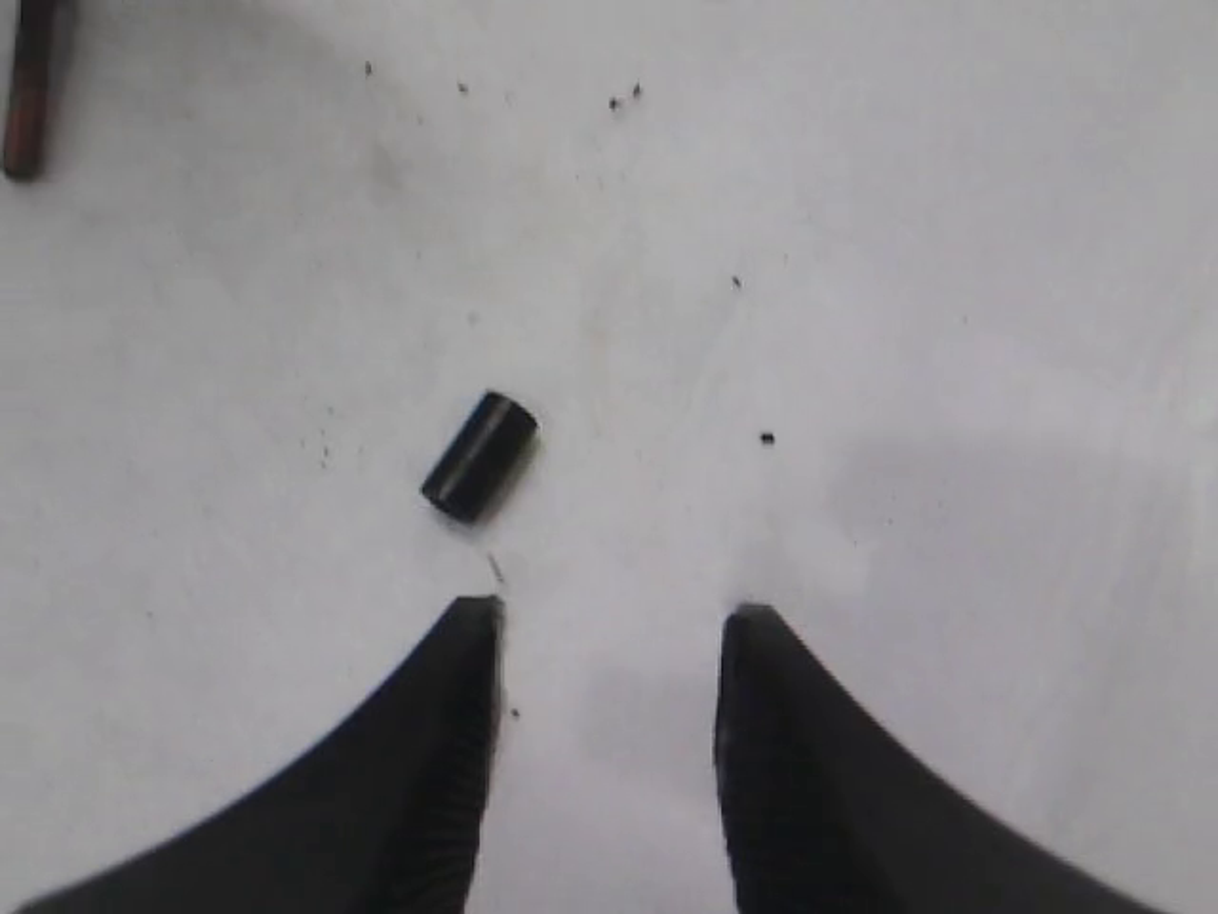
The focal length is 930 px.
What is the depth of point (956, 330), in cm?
28.6
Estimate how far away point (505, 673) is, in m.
0.251
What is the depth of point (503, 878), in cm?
23.7
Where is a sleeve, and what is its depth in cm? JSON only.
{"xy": [478, 456], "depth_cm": 26.0}
